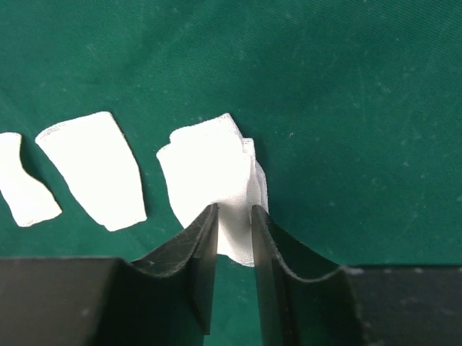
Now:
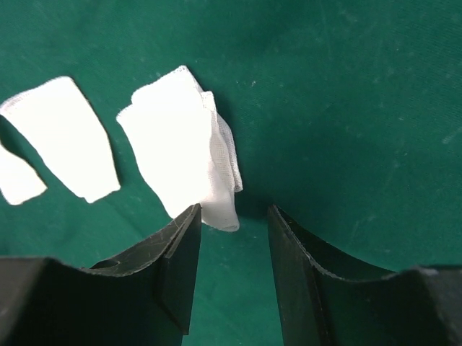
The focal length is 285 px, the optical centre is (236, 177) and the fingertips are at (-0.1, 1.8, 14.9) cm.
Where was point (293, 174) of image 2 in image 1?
[319, 217]
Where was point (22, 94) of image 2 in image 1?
[58, 124]
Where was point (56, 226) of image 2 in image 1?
[66, 250]
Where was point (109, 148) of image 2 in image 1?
[139, 180]
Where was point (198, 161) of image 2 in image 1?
[229, 197]
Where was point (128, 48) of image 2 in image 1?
[173, 92]
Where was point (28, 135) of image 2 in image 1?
[57, 161]
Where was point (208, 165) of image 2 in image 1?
[241, 204]
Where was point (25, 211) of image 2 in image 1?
[33, 233]
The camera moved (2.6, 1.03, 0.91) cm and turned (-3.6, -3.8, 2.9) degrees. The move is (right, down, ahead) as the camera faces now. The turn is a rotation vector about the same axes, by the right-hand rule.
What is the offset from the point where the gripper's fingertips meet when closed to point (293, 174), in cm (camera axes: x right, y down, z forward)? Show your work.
Match in image 1: (319, 217)
Lens distortion: small
Without the rotation = (319, 217) rotated by (3.6, 3.8, -2.9) degrees = (341, 195)
Shift in x = 341 - 293 = 48 px
Pixels from centre = 341 - 236 = 105 px
Depth = (focal length * move right - pixels from centre * move ahead) / shift = (285 * 2.6 - 105 * 0.91) / 48 = (741 - 95.55) / 48 = 645.45 / 48 = 13.4 cm
Right of the camera = (x - centre x) * depth / focal length = (293 - 236) * 13.4 / 285 = 2.7 cm
Down from the camera = (y - centre y) * depth / focal length = (174 - 177) * 13.4 / 285 = -0.1 cm
From the fingertips = (right, down, depth) - fingertips = (2.7, -0.1, 13.4) - (-0.1, 1.8, 14.9) = (2.8, -1.9, -1.5) cm
Is that point where the fingertips would close? no
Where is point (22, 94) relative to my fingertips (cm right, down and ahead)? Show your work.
Match in image 1: (58, 124)
Lens distortion: small
Without the rotation = (58, 124) rotated by (3.6, 3.8, -2.9) degrees = (78, 116)
Shift in x = 78 - 22 = 56 px
Pixels from centre = 78 - 236 = -158 px
Depth = (focal length * move right - pixels from centre * move ahead) / shift = (285 * 2.6 - (-158) * 0.91) / 56 = (741 - (-143.78)) / 56 = 884.78 / 56 = 15.8 cm
Right of the camera: about -12.1 cm
Down from the camera: about -4.7 cm
From the fingertips = (right, down, depth) - fingertips = (-12.1, -4.7, 15.8) - (-0.1, 1.8, 14.9) = (-12.0, -6.5, 0.9) cm
Is that point where the fingertips would close? no
